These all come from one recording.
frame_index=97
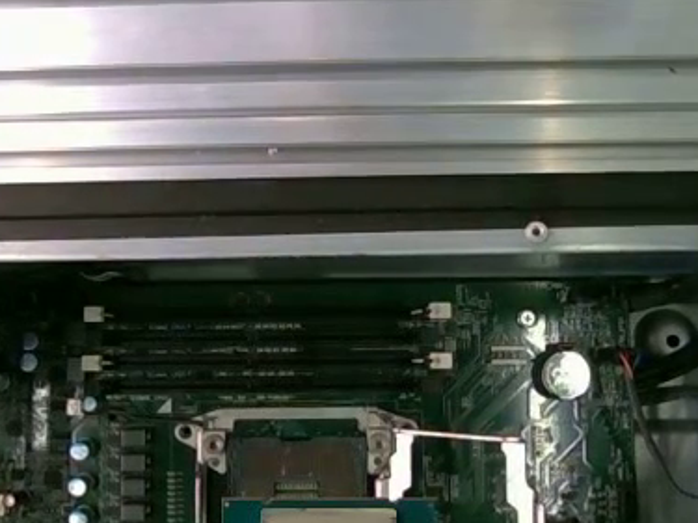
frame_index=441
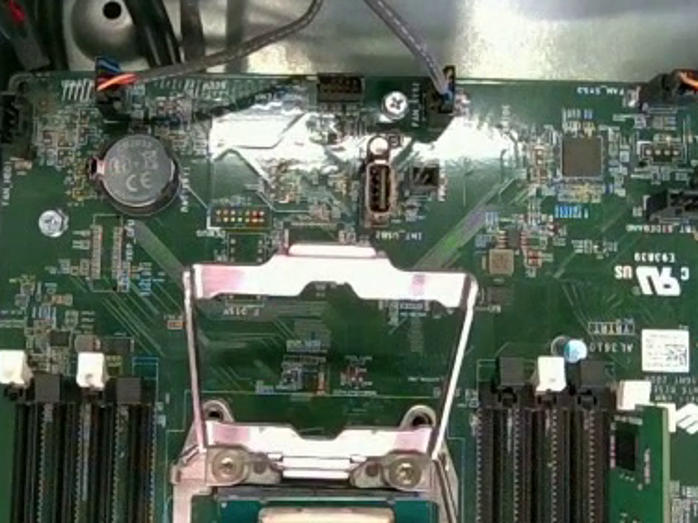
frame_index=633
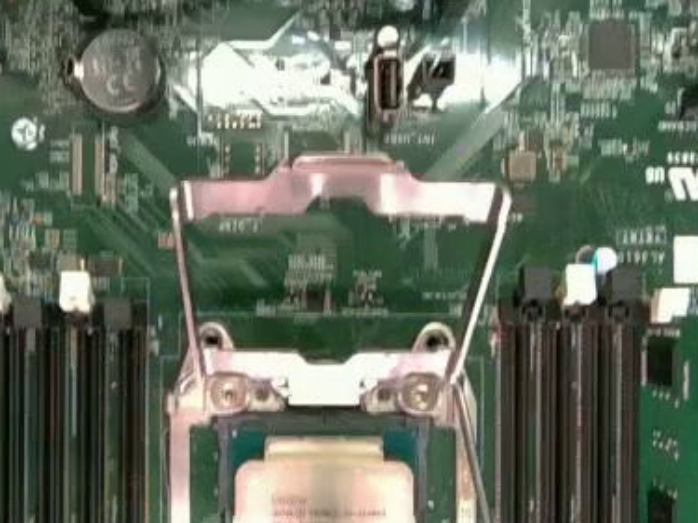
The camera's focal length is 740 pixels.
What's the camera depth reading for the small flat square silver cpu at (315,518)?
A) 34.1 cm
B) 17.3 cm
B)
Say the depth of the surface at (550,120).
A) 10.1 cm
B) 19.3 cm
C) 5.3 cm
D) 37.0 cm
B)
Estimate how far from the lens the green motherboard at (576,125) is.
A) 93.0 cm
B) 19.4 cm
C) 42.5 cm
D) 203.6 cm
B)
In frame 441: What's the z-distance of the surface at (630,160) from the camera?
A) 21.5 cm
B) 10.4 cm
A)
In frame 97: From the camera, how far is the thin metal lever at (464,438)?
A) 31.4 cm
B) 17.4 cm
A)
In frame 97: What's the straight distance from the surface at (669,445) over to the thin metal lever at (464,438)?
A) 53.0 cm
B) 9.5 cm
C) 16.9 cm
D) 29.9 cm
B)
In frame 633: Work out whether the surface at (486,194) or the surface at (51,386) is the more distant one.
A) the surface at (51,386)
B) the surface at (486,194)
A)
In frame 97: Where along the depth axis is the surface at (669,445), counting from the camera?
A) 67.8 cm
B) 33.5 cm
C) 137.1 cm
B)
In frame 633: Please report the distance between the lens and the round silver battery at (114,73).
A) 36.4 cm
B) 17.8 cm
B)
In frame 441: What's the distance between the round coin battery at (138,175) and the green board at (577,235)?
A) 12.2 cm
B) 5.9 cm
A)
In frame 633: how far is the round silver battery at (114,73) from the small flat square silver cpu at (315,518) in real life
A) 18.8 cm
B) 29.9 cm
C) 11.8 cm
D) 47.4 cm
C)
